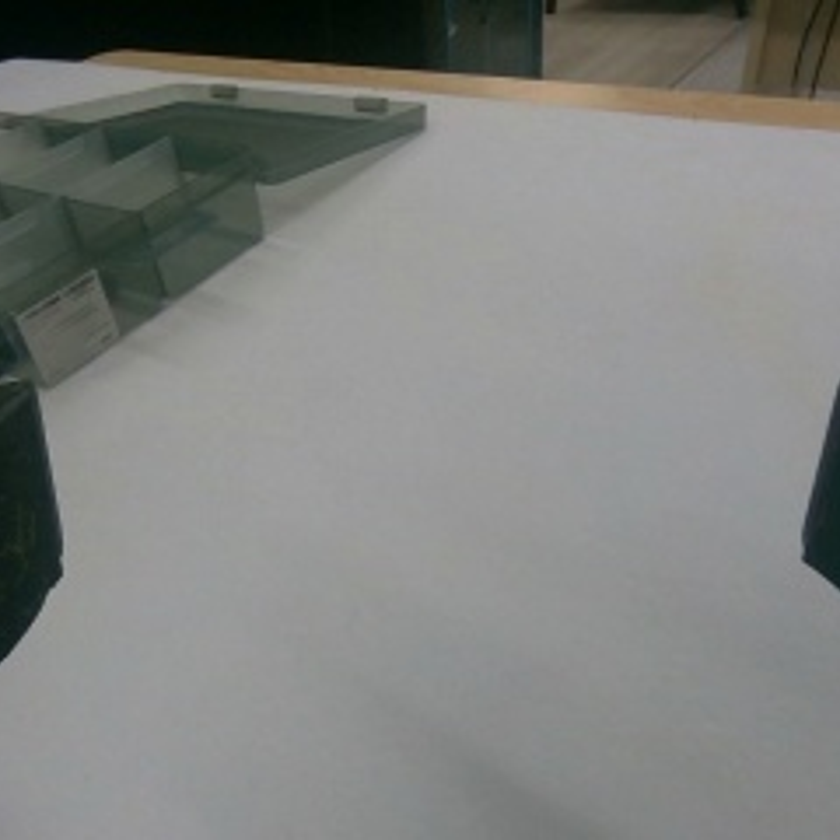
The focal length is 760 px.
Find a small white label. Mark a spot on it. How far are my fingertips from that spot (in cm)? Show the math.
Where the fingertips would meet: at (437, 463), depth ≈ 11.2 cm
Small white label: at (64, 327), depth ≈ 26.7 cm
Ahead = object depth - fingertip depth = 26.7 - 11.2 = 15.5 cm
Right of the fingertips ≈ -11.8 cm
Down from the fingertips ≈ -3.9 cm
Straight-line distance = sqrt(ahead^2 + right^2 + down^2) = sqrt(15.5^2 + (-11.8)^2 + (-3.9)^2) = 19.9 cm
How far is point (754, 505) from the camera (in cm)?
19.0
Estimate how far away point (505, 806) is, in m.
0.143
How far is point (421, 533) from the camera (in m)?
0.199
